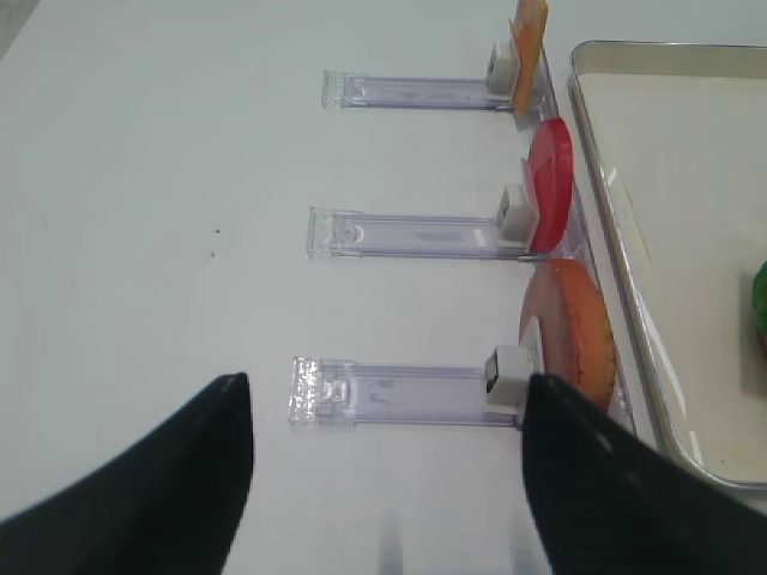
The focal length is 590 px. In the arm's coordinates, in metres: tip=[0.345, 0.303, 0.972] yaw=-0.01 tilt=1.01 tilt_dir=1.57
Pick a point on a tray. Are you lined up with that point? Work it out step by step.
Tray: pixel (672, 116)
Where the gripper would land if it went straight down: (390, 568)
Error right in the image ≈ 0.231 m
Error up in the image ≈ 0.321 m
Image right, in the arm's axes = (cos(yaw), sin(yaw)) = (cos(-0.01), sin(-0.01)) = (1.000, -0.010)
Image up, in the arm's axes = (-sin(yaw), cos(yaw)) = (0.010, 1.000)
Move = error right × image right + error up × image up = 0.231 × (1.000, -0.010) + 0.321 × (0.010, 1.000) = (0.234, 0.319) m
Target = tip + move = (0.345, 0.303) + (0.234, 0.319) = (0.579, 0.622) m
Length of the move = √(0.234² + 0.319²) = 0.396 m
Lined up (within 0.02 m)? 0.396 ≥ 0.02, so no
